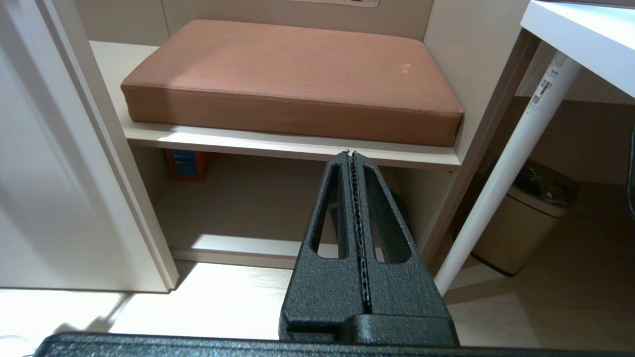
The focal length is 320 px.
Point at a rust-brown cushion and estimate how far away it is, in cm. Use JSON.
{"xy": [293, 75], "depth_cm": 68.6}
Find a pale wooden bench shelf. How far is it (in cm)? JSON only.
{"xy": [277, 143], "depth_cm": 66.0}
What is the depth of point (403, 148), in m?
0.674
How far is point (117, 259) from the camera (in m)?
0.740
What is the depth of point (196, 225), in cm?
93.8
